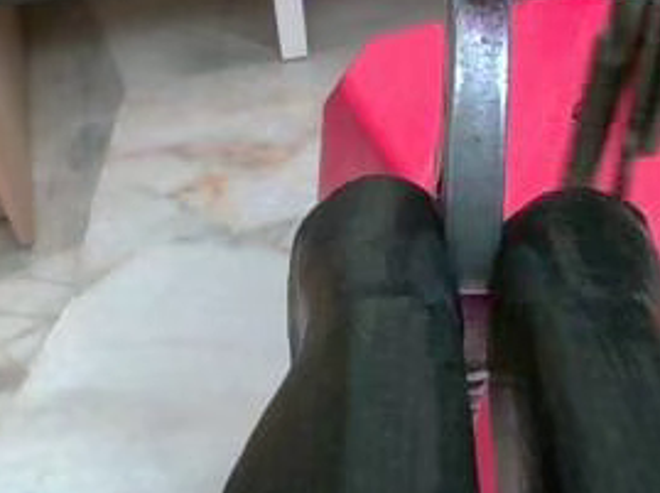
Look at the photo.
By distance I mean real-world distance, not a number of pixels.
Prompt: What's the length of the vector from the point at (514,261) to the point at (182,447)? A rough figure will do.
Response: I'd say 93 cm.

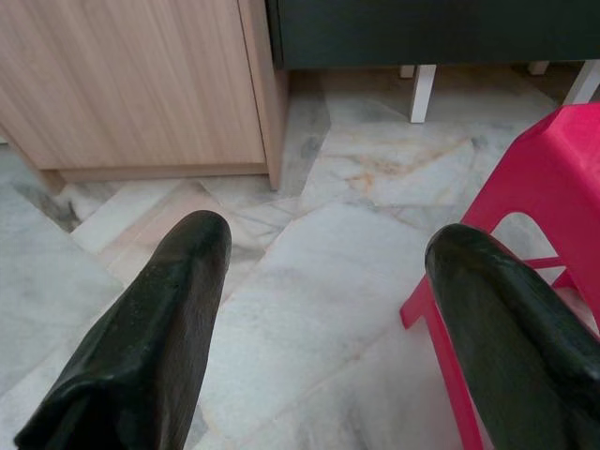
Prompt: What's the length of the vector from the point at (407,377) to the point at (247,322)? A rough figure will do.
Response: I'd say 30 cm.

